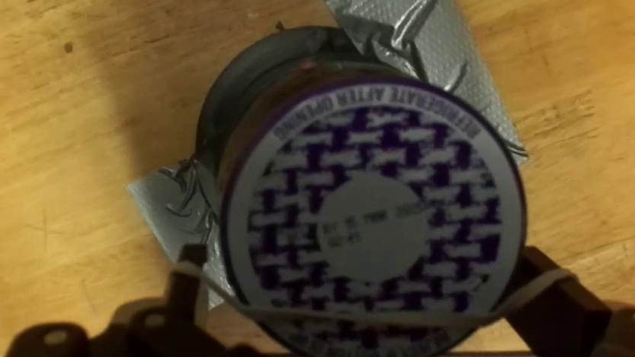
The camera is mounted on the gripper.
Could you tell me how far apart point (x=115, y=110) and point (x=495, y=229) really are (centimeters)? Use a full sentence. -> In the real scene, point (x=115, y=110) and point (x=495, y=229) are separated by 17.1 centimetres, point to point.
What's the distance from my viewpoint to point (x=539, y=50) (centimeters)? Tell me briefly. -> The camera sees point (x=539, y=50) at a depth of 25.3 centimetres.
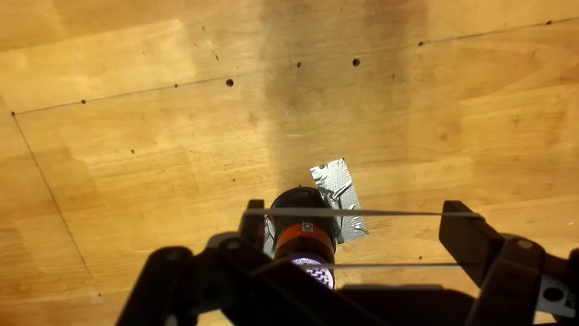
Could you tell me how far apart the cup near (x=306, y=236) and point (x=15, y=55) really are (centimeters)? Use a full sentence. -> In the real scene, the cup near (x=306, y=236) and point (x=15, y=55) are separated by 42.4 centimetres, point to point.
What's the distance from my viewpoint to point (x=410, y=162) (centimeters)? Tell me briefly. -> The camera sees point (x=410, y=162) at a depth of 44.6 centimetres.
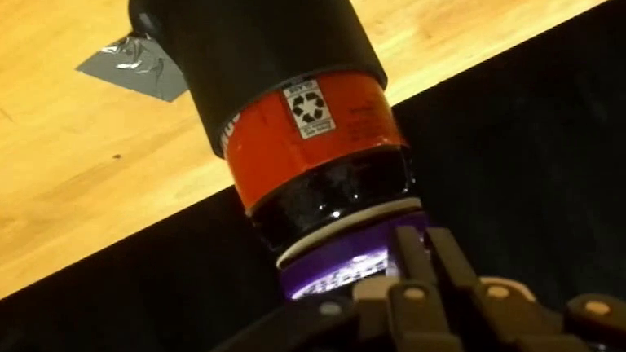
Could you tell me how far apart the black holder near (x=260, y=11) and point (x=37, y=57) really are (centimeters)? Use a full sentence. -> In the real scene, the black holder near (x=260, y=11) and point (x=37, y=57) are separated by 10.5 centimetres, point to point.
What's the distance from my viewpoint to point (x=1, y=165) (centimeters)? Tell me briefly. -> The camera sees point (x=1, y=165) at a depth of 34.4 centimetres.
